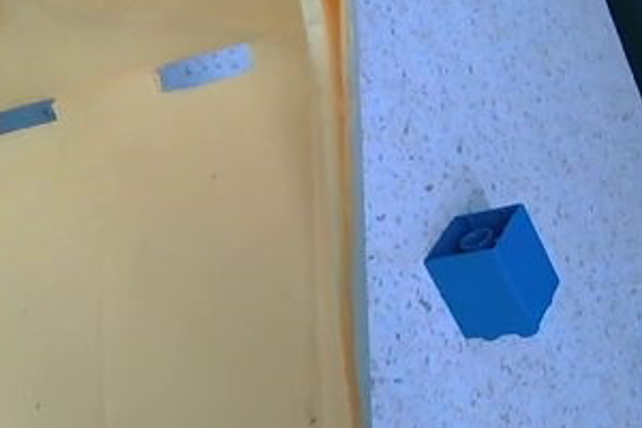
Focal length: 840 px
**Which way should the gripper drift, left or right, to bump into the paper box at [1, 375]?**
left

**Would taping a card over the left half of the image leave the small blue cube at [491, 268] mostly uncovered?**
yes

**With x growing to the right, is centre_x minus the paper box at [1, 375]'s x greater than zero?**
yes

